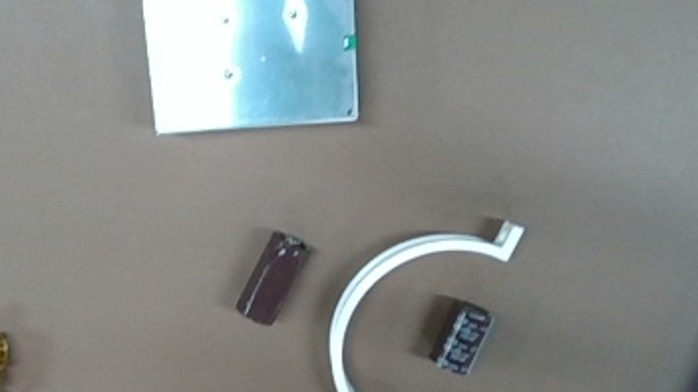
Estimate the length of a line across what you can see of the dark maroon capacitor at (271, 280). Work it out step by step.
Actual size ≈ 6.5 cm
Opposite edges: (251, 319), (294, 238)
Size in pixels = √((294 − 251)² + (319 − 238)²) = 92 px
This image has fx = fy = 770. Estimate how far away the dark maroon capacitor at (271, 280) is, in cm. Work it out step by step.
Depth = focal length × actual size ÷ size in pixels = 770 × 6.5 ÷ 92 = 54.4 cm
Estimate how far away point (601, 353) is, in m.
0.56
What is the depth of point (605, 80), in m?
0.52
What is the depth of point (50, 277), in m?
0.57
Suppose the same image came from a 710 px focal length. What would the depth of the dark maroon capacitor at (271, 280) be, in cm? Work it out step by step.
Depth = focal length × actual size ÷ size in pixels = 710 × 6.5 ÷ 92 = 50.2 cm
